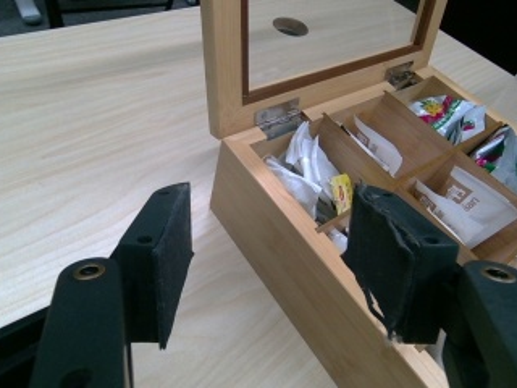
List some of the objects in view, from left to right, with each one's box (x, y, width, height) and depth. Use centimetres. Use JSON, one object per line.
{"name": "white paper packet", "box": [263, 155, 59, 65], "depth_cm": 20.2}
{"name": "white paper packet", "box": [284, 121, 31, 62], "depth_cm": 22.2}
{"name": "white paper packet", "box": [309, 136, 30, 66], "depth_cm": 22.1}
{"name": "yellow tea packet", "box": [330, 175, 22, 40], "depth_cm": 22.3}
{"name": "white paper packet", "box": [352, 115, 50, 63], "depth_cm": 25.8}

